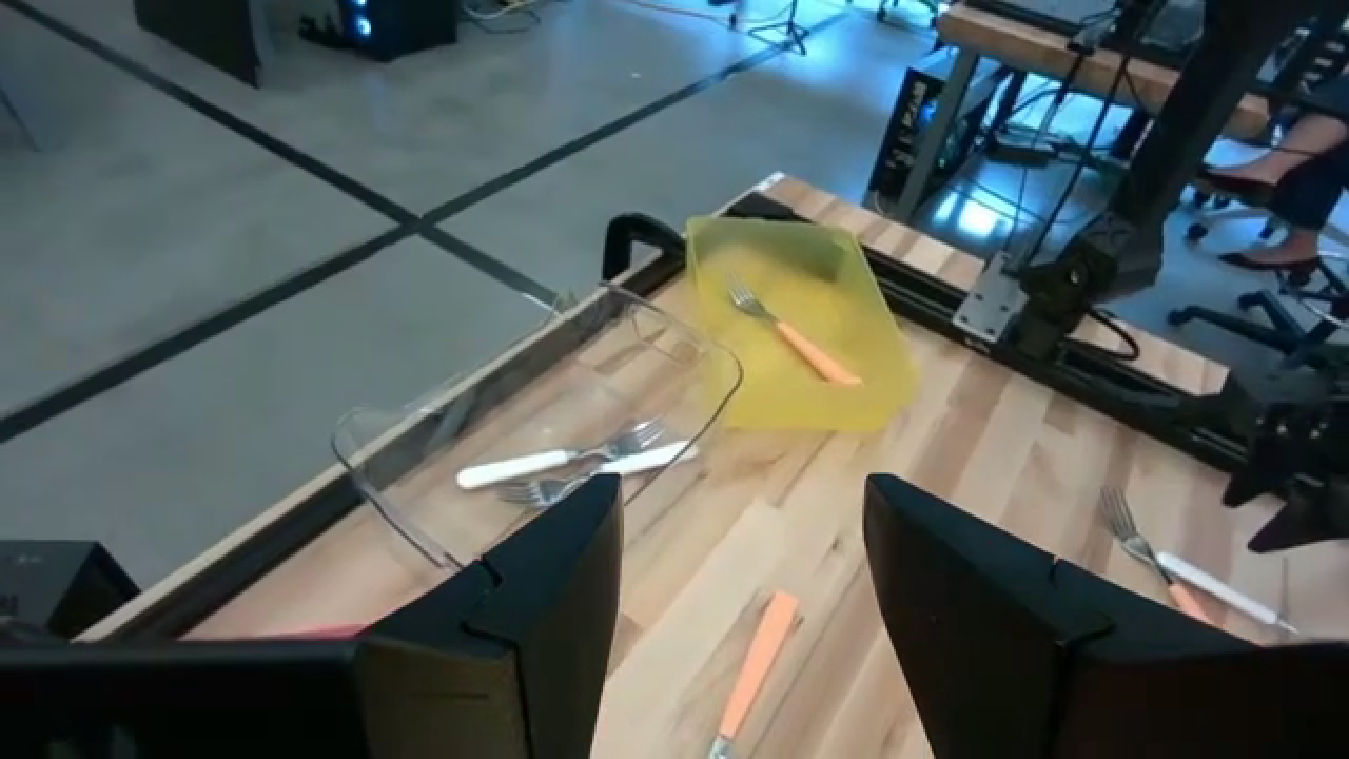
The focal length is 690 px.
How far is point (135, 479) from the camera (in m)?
1.424
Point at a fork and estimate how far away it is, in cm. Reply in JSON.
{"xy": [751, 306], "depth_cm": 73.3}
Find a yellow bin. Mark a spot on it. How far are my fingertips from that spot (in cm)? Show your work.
Where the fingertips would meet: at (744, 505), depth ≈ 11.0 cm
Yellow bin: at (797, 262), depth ≈ 79.0 cm
Forward = object depth - fingertip depth = 79.0 - 11.0 = 68.0 cm
Right of the fingertips ≈ 12.4 cm
Down from the fingertips ≈ -16.2 cm
Distance = √(forward² + right² + down²) = √(68.0² + 12.4² + (-16.2)²) = 71.0 cm
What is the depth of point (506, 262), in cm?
213.5
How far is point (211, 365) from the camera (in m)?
1.674
